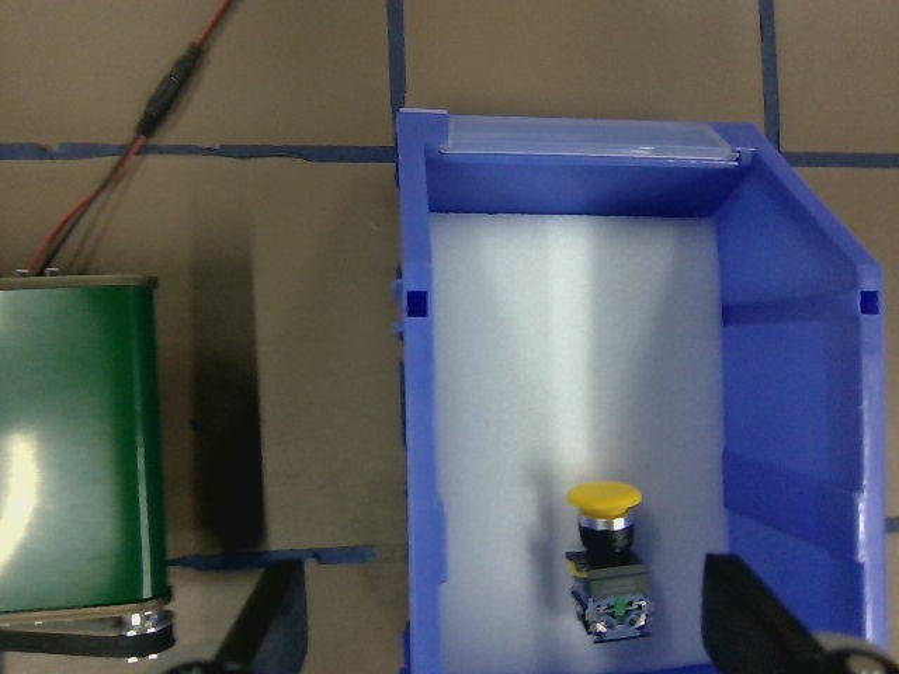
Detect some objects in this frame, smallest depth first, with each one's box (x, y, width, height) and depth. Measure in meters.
- green metal canister: [0, 275, 169, 344], 0.305 m
- blue plastic bin: [398, 110, 488, 564], 0.311 m
- yellow push button switch: [567, 482, 75, 38], 0.342 m

